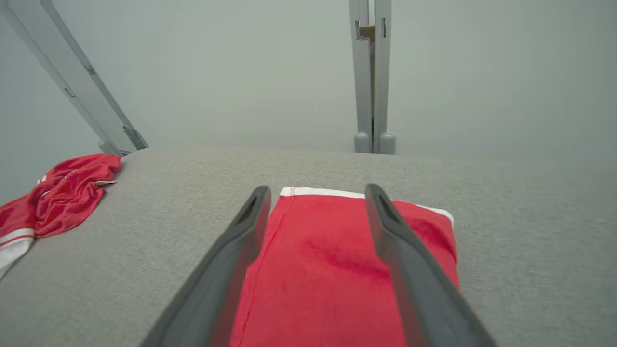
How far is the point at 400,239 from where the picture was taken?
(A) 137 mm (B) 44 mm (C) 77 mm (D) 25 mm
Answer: C
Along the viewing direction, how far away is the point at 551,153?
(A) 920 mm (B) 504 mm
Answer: B
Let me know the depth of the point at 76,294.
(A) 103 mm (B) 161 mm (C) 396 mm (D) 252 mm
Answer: D
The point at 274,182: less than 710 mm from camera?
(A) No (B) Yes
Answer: B
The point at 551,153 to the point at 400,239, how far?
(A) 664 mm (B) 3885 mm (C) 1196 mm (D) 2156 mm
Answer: A
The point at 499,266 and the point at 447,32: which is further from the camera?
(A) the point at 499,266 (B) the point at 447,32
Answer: B
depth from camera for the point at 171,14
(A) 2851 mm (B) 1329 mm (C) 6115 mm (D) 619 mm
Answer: D
